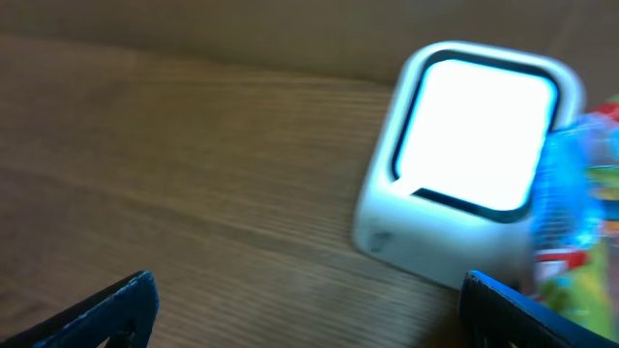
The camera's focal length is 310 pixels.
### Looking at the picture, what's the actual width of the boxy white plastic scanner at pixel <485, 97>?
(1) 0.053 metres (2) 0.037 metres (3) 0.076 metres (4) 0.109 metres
(3) 0.076 metres

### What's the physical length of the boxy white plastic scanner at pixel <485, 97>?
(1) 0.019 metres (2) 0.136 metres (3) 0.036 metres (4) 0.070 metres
(2) 0.136 metres

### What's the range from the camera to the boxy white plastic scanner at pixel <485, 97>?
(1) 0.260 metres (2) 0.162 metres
(2) 0.162 metres

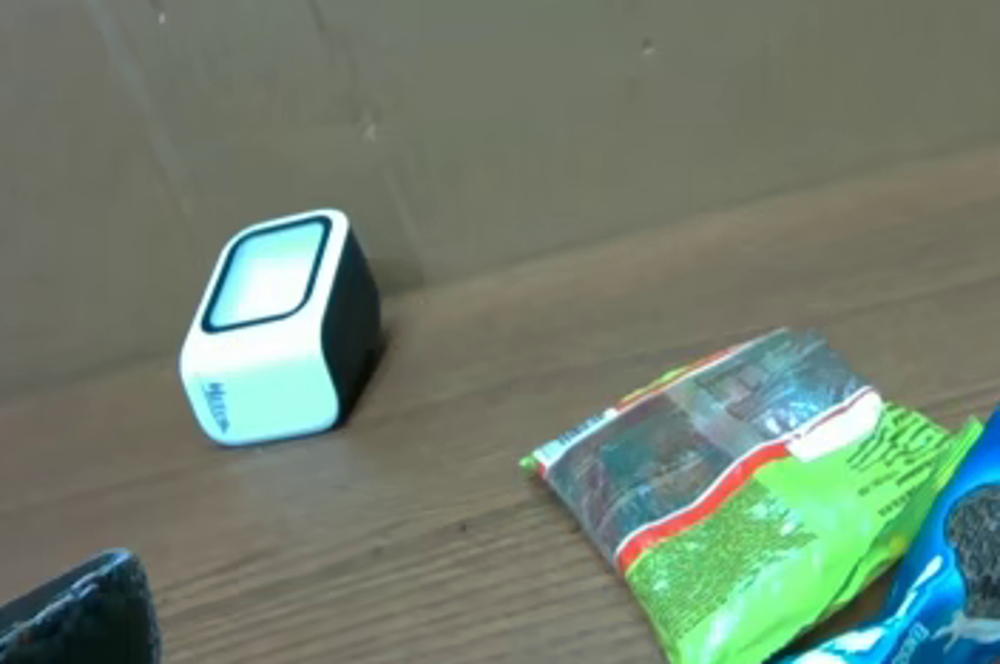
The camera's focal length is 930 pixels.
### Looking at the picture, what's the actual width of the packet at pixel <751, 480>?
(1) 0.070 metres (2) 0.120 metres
(2) 0.120 metres

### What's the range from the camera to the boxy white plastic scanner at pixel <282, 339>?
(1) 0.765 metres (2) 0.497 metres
(2) 0.497 metres

